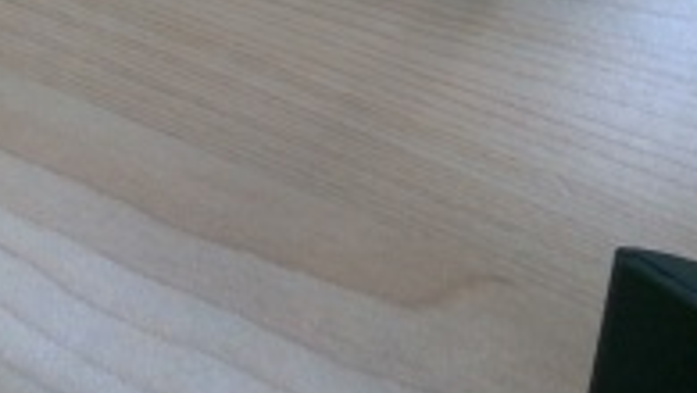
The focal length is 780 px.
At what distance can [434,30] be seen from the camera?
7.16 inches

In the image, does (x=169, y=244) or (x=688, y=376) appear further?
(x=169, y=244)

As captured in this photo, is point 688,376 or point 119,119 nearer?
point 688,376

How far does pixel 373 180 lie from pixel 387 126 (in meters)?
0.014

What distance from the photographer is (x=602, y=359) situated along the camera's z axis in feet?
0.333

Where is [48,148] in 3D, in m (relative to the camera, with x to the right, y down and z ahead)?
(-0.061, -0.010, 0.151)

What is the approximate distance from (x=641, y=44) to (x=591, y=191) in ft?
0.146

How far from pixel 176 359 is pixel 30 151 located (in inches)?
2.23

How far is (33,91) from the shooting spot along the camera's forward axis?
160mm

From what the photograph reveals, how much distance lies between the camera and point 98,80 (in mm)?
164

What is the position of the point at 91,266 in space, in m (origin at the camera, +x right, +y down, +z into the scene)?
(-0.047, 0.013, 0.136)

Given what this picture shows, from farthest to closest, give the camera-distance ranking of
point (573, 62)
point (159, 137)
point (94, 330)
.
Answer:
point (573, 62) > point (159, 137) > point (94, 330)

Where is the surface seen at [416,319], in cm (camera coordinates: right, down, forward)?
(1.1, 2.1, 13.6)

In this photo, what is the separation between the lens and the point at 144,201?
14.5 centimetres

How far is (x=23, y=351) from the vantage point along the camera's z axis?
4.88 inches

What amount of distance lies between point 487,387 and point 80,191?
8.2cm

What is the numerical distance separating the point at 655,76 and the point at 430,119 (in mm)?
49

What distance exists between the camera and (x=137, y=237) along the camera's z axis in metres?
0.140

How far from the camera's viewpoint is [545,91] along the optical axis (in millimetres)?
172

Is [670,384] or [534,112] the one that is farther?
[534,112]

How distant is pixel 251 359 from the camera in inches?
5.06

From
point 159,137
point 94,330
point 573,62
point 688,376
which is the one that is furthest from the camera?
point 573,62

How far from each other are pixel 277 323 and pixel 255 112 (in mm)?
49
